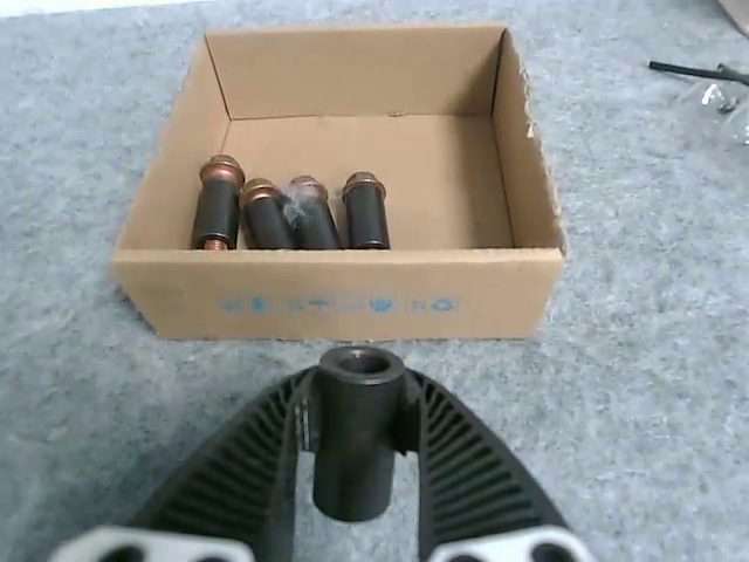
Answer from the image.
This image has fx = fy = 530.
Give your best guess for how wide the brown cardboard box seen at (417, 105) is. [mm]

153 millimetres.

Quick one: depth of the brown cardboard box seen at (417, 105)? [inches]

11.5 inches.

